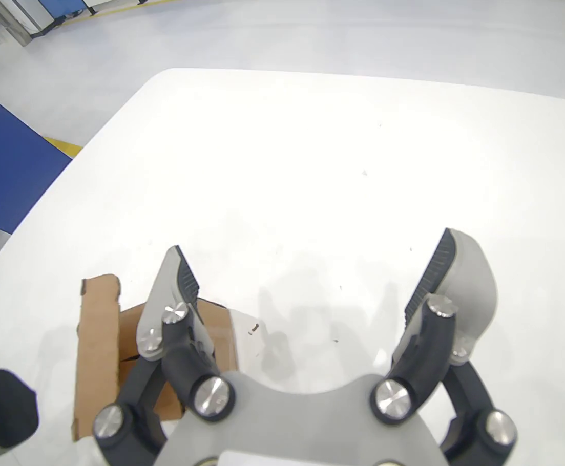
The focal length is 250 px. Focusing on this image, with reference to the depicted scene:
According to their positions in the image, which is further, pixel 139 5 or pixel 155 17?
pixel 139 5

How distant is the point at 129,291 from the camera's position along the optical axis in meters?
0.296

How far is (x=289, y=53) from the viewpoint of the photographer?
5.529 feet

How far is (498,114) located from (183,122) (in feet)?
1.507

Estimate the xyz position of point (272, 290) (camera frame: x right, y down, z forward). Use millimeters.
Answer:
(-7, 56, 252)

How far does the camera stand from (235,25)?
210.4 cm

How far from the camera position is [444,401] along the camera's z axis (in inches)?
6.84

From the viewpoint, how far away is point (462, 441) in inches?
2.40

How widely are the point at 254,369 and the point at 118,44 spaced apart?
3740 mm

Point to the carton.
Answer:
(98, 341)

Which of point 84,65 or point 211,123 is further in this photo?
point 84,65

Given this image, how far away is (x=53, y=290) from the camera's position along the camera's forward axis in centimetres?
32.9

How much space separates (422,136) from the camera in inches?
11.33

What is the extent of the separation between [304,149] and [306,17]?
2199 mm

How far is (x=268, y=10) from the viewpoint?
208.3cm

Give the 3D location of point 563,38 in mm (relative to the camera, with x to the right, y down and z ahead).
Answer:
(1551, -1081, 1115)

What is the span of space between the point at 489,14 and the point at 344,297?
219.2cm

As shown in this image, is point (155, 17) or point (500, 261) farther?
point (155, 17)
